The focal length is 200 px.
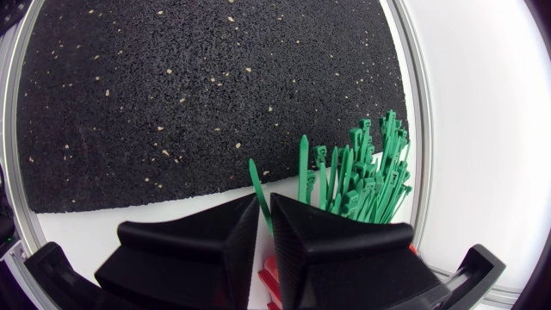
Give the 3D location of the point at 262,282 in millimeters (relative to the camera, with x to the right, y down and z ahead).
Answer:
(-7, 174, 204)

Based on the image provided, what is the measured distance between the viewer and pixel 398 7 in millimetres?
312

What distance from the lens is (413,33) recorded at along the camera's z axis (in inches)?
12.27

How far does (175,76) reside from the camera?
0.147m

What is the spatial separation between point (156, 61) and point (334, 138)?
0.204 m

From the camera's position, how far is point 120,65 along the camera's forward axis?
125 millimetres

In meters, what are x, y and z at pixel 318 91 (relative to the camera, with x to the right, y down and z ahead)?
(0.057, -0.060, 0.209)

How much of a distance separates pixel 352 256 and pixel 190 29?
197 millimetres

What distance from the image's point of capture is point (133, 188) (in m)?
0.135

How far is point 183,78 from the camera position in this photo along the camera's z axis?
151 mm

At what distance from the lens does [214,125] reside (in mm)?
164

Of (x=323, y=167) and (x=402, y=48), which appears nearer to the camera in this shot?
(x=323, y=167)

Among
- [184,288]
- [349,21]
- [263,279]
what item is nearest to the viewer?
[184,288]

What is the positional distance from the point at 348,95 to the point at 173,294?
0.255 m

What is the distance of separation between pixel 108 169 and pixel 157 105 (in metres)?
0.071

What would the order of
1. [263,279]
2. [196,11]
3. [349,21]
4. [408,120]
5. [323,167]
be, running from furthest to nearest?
[408,120]
[349,21]
[263,279]
[196,11]
[323,167]

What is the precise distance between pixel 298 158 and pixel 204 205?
0.104 meters

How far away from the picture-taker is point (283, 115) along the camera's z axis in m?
0.192

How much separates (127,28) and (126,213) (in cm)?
17.0

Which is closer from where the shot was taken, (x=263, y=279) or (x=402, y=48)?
(x=263, y=279)

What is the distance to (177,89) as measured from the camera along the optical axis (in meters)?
0.149

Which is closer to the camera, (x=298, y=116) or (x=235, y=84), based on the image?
(x=235, y=84)

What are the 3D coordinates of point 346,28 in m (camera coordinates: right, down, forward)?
(0.115, -0.170, 0.232)
